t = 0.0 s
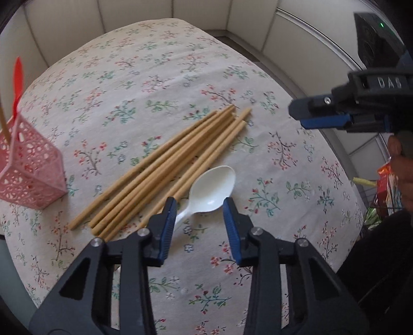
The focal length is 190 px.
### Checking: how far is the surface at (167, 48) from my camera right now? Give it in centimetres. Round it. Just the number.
28

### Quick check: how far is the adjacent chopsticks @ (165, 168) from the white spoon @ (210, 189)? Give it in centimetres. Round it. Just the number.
5

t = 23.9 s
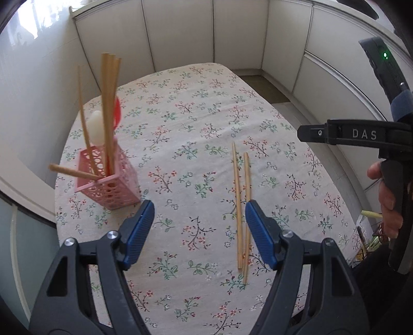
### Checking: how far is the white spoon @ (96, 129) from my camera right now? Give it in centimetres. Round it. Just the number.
19

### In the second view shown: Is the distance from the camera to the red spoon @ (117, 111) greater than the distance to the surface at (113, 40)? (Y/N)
N

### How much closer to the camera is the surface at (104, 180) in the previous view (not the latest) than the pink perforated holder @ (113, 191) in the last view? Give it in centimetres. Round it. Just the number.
5

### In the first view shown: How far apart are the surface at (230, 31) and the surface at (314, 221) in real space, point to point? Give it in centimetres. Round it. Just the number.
123

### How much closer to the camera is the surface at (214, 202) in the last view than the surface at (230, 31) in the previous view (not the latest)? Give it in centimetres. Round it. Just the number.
59

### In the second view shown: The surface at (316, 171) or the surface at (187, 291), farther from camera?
surface at (316, 171)

